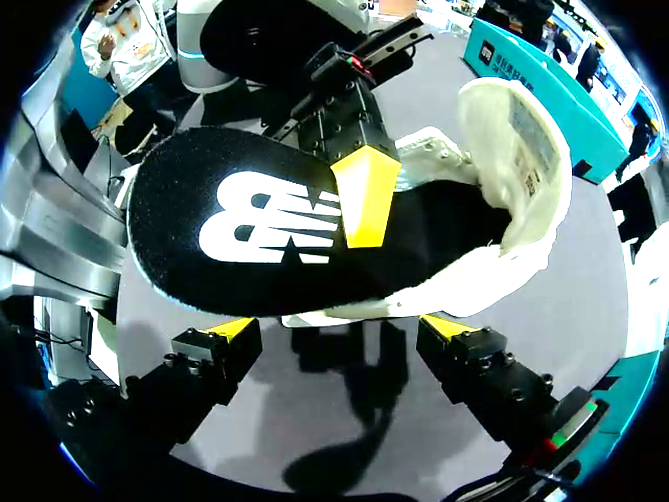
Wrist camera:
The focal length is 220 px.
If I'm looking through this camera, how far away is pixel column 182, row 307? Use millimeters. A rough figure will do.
Looks like 188mm.

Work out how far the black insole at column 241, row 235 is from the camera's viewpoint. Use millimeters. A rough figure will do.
Close to 55mm.

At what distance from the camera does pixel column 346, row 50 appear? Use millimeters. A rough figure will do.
Somewhere near 86mm.

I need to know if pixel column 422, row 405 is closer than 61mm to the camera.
No

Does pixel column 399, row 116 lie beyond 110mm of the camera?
Yes

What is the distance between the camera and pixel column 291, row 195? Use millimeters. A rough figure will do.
Roughly 70mm.

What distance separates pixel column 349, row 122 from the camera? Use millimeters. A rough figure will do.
Maybe 86mm.

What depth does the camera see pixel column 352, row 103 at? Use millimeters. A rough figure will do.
It's about 87mm away.

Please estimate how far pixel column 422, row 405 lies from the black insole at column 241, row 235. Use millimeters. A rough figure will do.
Around 202mm.

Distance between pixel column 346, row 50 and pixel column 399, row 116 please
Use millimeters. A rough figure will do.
Somewhere around 207mm.

